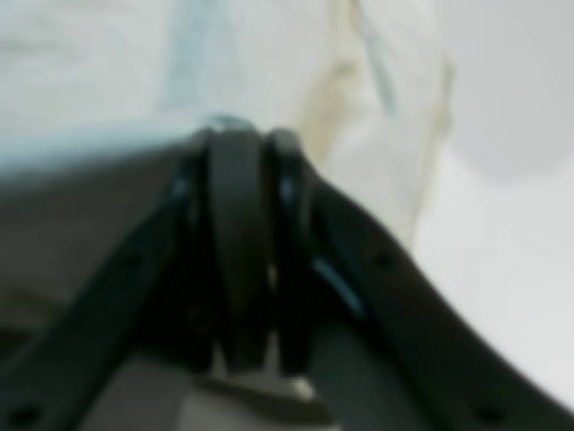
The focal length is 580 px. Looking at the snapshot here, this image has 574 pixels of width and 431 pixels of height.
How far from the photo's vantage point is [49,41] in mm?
248

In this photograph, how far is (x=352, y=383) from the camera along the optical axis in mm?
82

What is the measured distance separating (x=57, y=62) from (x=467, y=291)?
19.4 centimetres

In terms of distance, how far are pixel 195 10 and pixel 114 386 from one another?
229 millimetres

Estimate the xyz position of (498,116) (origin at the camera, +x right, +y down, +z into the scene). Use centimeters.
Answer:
(9.4, -4.4, 26.4)

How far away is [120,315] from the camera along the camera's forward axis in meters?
0.073

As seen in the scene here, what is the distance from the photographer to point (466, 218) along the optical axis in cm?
24.4

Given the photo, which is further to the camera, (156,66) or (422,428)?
(156,66)

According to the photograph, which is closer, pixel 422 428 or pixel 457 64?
pixel 422 428

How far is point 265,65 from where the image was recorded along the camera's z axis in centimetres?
25.3

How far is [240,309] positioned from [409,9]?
0.735ft

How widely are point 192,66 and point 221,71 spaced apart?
1.3cm

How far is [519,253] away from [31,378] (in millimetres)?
217

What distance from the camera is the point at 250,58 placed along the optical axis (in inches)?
9.99

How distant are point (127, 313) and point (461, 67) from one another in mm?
236

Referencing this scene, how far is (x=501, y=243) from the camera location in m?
0.242

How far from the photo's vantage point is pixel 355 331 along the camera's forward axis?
0.253 feet

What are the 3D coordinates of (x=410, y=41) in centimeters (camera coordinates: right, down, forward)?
(5.6, -8.0, 27.2)

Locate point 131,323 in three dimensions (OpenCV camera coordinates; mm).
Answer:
(-19, 13, 71)

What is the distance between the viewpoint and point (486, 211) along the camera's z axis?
0.807 ft

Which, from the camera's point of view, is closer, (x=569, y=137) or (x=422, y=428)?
(x=422, y=428)
